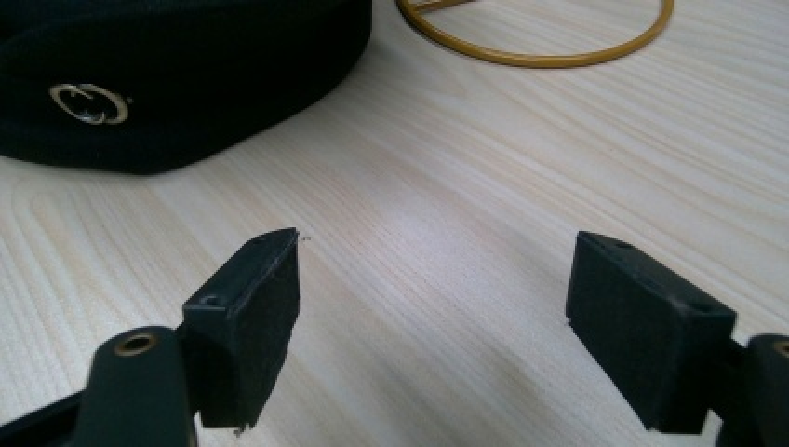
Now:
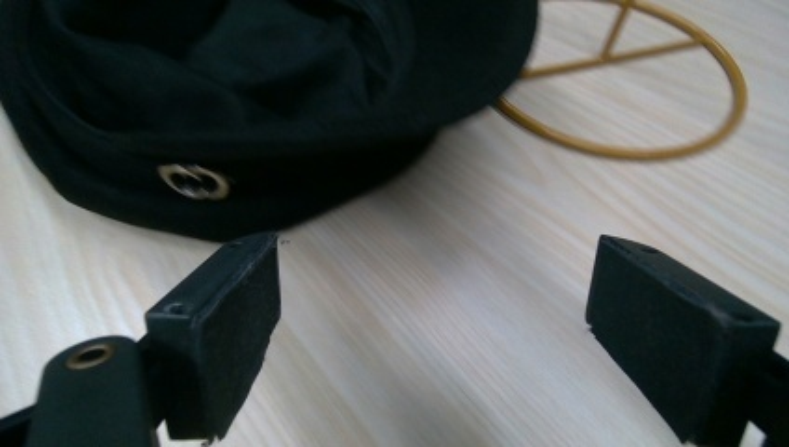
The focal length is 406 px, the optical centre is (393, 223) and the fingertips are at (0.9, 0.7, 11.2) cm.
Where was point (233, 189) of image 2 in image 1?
[131, 109]
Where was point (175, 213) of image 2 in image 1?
[79, 145]
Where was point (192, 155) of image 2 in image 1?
[80, 68]
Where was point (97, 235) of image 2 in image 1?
[8, 180]
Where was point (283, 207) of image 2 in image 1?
[195, 132]
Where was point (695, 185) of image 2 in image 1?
[623, 87]
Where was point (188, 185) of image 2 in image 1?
[82, 107]
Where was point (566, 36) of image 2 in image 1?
out of view
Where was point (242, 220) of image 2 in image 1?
[151, 147]
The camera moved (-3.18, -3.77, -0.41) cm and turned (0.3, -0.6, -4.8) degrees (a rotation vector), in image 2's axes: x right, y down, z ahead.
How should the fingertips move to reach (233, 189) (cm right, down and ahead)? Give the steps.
Same point in image 1: (131, 109)
Lens distortion: small
With the camera's turn undone = (131, 109) rotated by (-0.3, 0.6, 4.8) degrees = (148, 91)
Shift in y = 91 - 189 = -98 px
Pixels from centre = 91 - 223 = -132 px
Depth = (focal length × move down - pixels from centre × move ahead) / shift = (406 × (-3.77) - (-132) × (-0.41)) / (-98) = (-1530.62 - 54.12) / (-98) = -1584.74 / (-98) = 16.2 cm
Right of the camera = (x - centre x) × depth / focal length = (233 - 393) × 16.2 / 406 = -6.4 cm
Down from the camera = (y - centre y) × depth / focal length = (189 - 223) × 16.2 / 406 = -1.4 cm
Offset = (right, down, depth) - fingertips = (-6.4, -1.4, 16.2) - (0.9, 0.7, 11.2) = (-7.3, -2.1, 5.0) cm
Between the fingers? no
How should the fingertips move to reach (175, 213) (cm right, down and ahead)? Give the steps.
Same point in image 1: (79, 145)
Lens distortion: small
With the camera's turn undone = (79, 145) rotated by (-0.3, 0.6, 4.8) degrees = (94, 122)
Shift in y = 122 - 213 = -91 px
Pixels from centre = 122 - 223 = -101 px
Depth = (focal length × move down - pixels from centre × move ahead) / shift = (406 × (-3.77) - (-101) × (-0.41)) / (-91) = (-1530.62 - 41.41) / (-91) = -1572.03 / (-91) = 17.3 cm
Right of the camera = (x - centre x) × depth / focal length = (175 - 393) × 17.3 / 406 = -9.3 cm
Down from the camera = (y - centre y) × depth / focal length = (213 - 223) × 17.3 / 406 = -0.4 cm
Offset = (right, down, depth) - fingertips = (-9.3, -0.4, 17.3) - (0.9, 0.7, 11.2) = (-10.2, -1.1, 6.1) cm
Between the fingers? no
